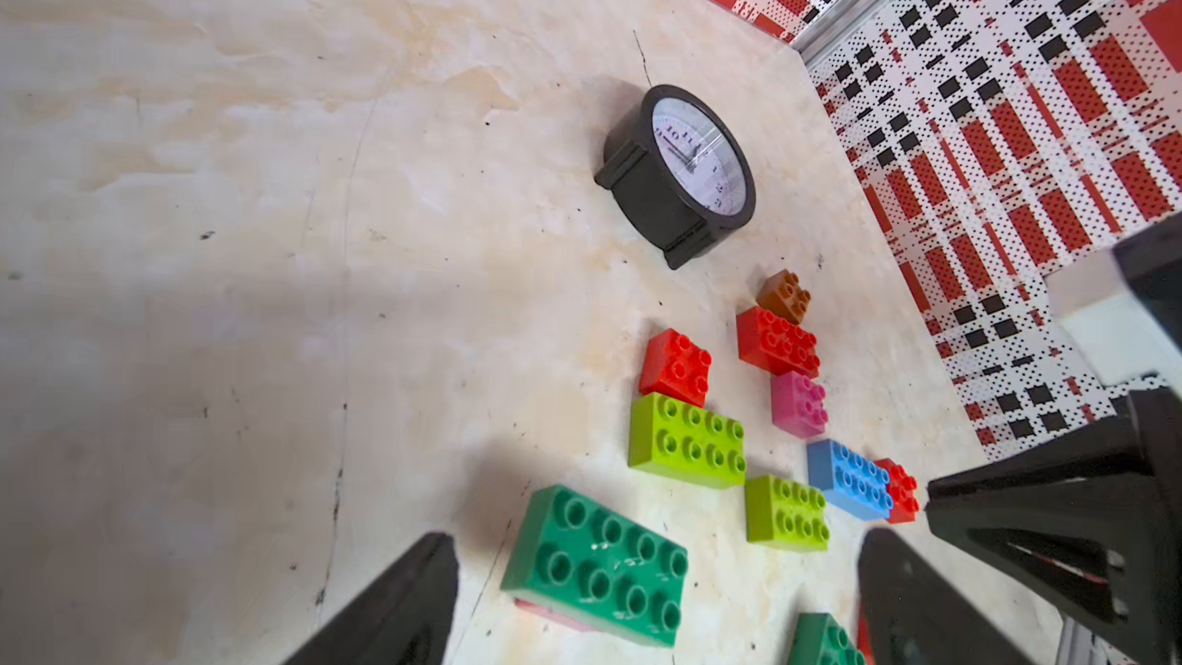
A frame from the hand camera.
If you cropped rows off the top of the photo one at a time, which of the dark green block at <598, 568> or the black round clock at <664, 196> would disappear first? -> the black round clock
If each were laid down on its own shelf, which would need the longer shelf, the black round clock at <664, 196> or the red block at <674, 375>? -> the black round clock
Pulled directly away from the camera, would the dark green block at <598, 568> lead the way ahead of the black round clock at <664, 196>? -> no
If a photographer sorted just the dark green block at <598, 568> and the black round clock at <664, 196> into near and far layers, would the dark green block at <598, 568> go in the foreground or the background? -> the foreground
